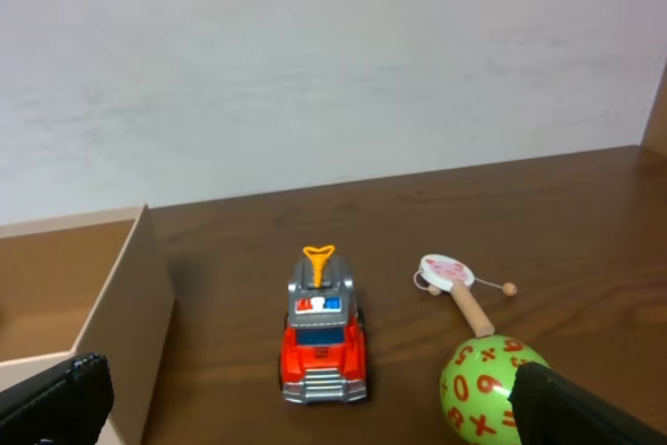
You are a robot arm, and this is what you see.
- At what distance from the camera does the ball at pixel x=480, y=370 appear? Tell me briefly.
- Close to 9.3 inches.
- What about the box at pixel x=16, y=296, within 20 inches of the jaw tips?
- Yes
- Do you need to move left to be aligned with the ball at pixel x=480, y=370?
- No
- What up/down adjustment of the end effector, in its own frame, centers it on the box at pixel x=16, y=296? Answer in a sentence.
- For the arm to point straight at the box at pixel x=16, y=296, its up/down shift in gripper coordinates is 5.9 inches down.
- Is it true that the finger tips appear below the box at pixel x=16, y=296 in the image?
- Yes.
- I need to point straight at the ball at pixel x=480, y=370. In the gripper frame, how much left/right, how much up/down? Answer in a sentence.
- It's 3.7 inches to the right and 3.7 inches down in the gripper's frame.
